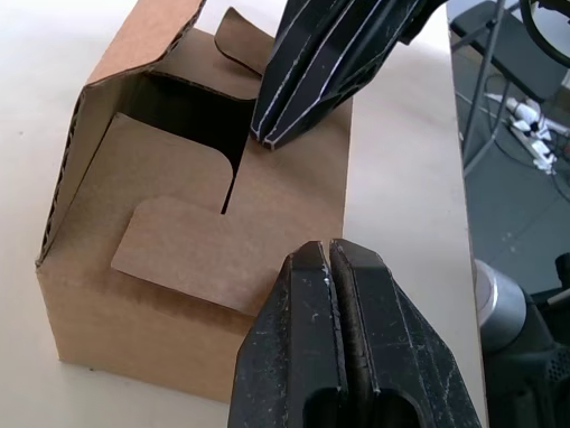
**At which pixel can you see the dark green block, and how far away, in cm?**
Not found

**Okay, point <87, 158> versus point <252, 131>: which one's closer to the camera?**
Point <87, 158>

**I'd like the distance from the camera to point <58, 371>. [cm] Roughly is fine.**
13 cm

